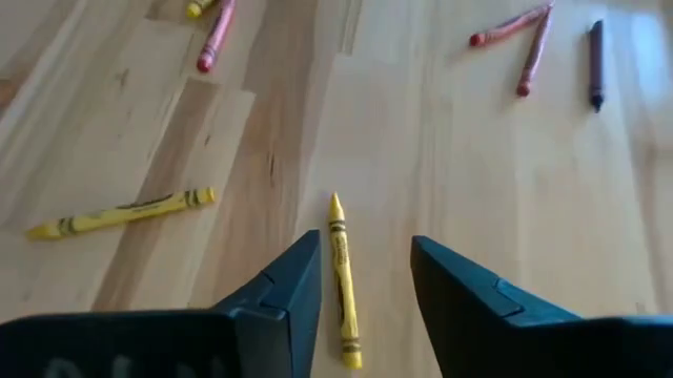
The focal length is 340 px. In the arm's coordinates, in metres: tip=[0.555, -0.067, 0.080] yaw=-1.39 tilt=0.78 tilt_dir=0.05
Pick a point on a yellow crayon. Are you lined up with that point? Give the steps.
Yellow crayon: at (342, 276)
Where the gripper would land if lowered vertically: (343, 284)
Gap right in the image ≈ 0.000 m
Gap up in the image ≈ 0.004 m
Image right, in the arm's axes = (cos(yaw), sin(yaw)) = (cos(-1.39), sin(-1.39)) = (0.180, -0.984)
Image up, in the arm's axes = (-sin(yaw), cos(yaw)) = (0.984, 0.180)
Move = gap right × image right + gap up × image up = 0.000 × (0.180, -0.984) + 0.004 × (0.984, 0.180) = (0.004, 0.001) m
Goal = tip + move = (0.555, -0.067) + (0.004, 0.001) = (0.559, -0.066) m
Distance to move = √(0.004² + 0.001²) = 0.004 m
Lined up (within 0.02 m)? 0.004 < 0.02, so yes
